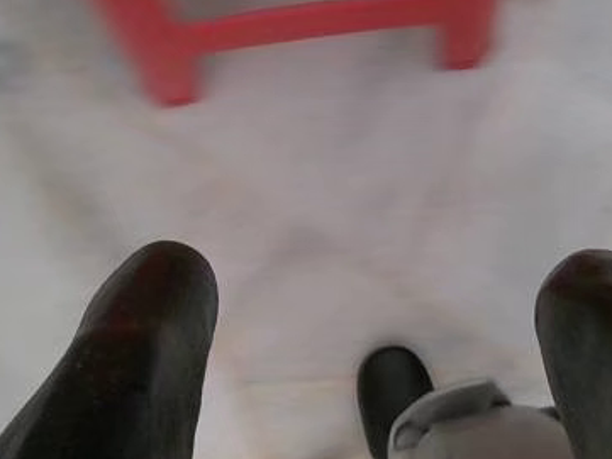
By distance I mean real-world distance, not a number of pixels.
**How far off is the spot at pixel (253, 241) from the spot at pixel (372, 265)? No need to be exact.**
109 mm

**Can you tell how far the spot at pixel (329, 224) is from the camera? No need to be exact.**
614 mm

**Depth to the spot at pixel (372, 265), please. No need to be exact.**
606 mm

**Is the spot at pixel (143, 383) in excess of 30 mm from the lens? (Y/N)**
Y

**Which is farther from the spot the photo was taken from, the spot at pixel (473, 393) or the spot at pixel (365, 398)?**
The spot at pixel (365, 398)

